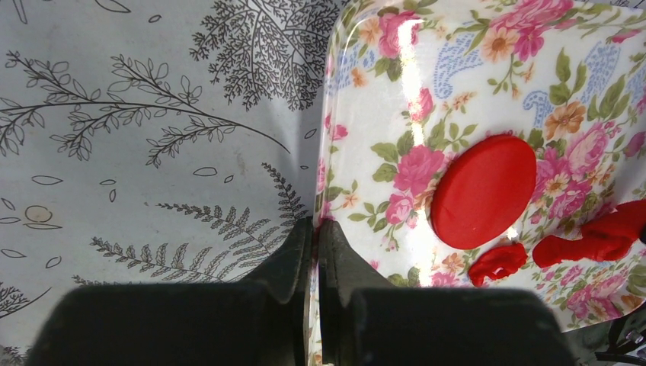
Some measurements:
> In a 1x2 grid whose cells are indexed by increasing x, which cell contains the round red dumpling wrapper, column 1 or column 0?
column 1
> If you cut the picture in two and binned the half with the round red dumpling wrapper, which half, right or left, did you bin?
right
